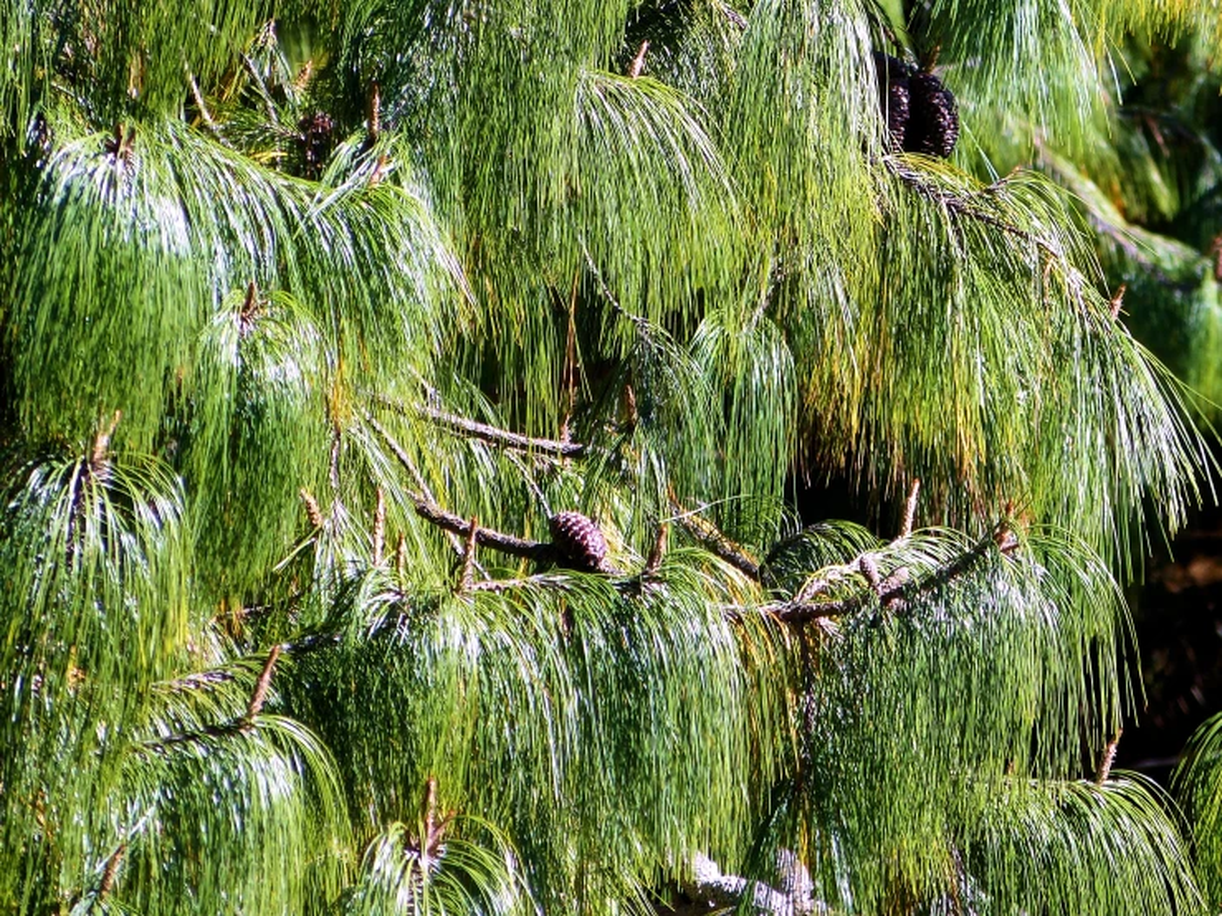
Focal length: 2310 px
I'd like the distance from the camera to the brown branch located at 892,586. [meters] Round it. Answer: Around 2.15 m.
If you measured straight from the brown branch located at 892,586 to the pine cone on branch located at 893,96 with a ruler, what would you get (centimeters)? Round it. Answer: It comes to 59 cm.
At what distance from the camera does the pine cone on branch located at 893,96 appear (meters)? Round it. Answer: Close to 2.45 m.
